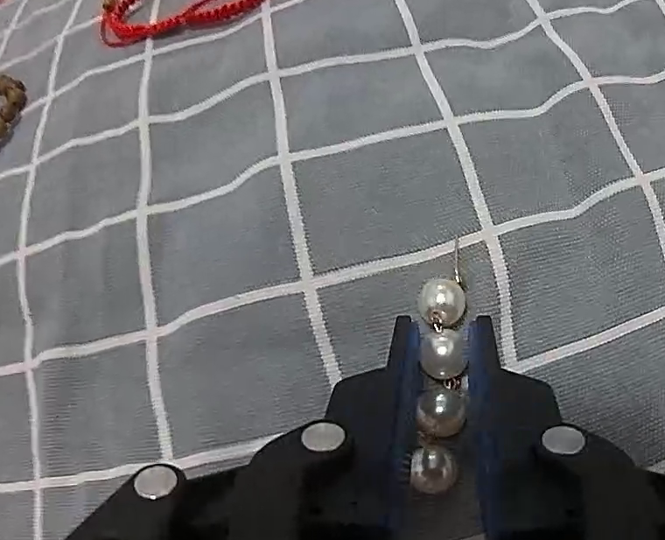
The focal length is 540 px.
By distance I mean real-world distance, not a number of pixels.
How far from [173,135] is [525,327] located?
124 millimetres

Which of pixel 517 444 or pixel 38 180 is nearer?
pixel 517 444

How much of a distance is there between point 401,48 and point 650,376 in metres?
0.128

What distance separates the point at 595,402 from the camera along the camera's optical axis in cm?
11.5

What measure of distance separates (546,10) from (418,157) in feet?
0.264

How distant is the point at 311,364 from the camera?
0.133 meters

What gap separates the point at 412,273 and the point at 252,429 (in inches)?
2.24

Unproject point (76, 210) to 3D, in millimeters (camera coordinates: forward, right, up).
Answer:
(165, -86, 17)

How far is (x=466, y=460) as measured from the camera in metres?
0.117

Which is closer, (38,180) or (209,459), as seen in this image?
(209,459)

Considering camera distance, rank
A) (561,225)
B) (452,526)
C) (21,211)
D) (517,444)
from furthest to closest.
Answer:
1. (21,211)
2. (561,225)
3. (452,526)
4. (517,444)

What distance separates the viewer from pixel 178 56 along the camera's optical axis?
186mm

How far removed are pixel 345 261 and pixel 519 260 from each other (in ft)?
0.148

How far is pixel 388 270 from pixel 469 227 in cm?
2.4

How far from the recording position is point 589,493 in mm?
61

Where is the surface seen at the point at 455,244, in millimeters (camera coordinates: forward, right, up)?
(138, 32, 6)

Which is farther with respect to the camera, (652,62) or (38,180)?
(38,180)

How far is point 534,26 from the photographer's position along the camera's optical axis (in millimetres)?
164

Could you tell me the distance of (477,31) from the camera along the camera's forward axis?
0.549ft

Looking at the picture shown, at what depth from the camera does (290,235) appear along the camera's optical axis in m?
0.146

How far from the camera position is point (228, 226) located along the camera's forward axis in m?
0.152

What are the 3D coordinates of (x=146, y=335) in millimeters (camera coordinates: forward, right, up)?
(145, -53, -19)

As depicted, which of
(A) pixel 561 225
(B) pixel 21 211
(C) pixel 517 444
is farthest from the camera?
(B) pixel 21 211
